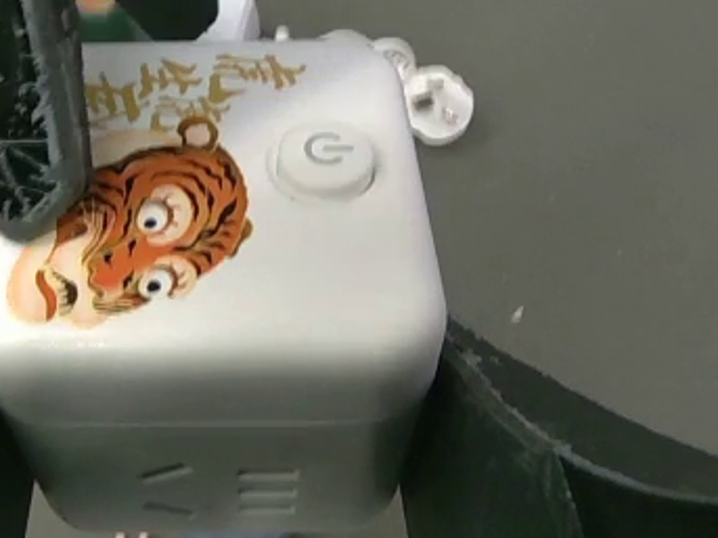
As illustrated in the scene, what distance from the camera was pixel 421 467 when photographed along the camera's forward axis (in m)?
0.12

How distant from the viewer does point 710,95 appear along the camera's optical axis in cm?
40.0

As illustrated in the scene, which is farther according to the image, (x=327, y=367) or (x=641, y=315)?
(x=641, y=315)

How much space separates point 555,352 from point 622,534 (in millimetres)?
287

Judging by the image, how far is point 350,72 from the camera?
11.8cm

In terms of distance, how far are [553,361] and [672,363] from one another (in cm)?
4.4

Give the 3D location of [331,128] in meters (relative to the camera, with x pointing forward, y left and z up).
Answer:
(0.107, 0.004, 0.018)

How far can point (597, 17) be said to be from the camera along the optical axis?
425 mm

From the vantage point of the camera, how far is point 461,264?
0.36m

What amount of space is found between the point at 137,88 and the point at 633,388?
274 mm

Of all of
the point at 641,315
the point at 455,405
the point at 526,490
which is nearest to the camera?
the point at 526,490

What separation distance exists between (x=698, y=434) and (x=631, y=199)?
0.10 meters

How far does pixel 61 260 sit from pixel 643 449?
64 mm

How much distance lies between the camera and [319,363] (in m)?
0.09

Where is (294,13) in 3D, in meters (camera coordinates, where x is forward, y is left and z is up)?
(0.436, 0.035, 0.139)

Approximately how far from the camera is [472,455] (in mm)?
101

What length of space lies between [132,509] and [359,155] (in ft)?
0.20

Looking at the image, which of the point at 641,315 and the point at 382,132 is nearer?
the point at 382,132

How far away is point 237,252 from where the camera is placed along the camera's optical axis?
9.6cm

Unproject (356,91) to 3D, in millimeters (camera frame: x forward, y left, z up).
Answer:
(115, 0, 25)

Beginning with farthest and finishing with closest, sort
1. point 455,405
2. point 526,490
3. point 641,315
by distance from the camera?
point 641,315 > point 455,405 > point 526,490

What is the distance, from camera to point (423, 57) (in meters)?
0.42

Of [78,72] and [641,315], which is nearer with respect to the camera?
[78,72]
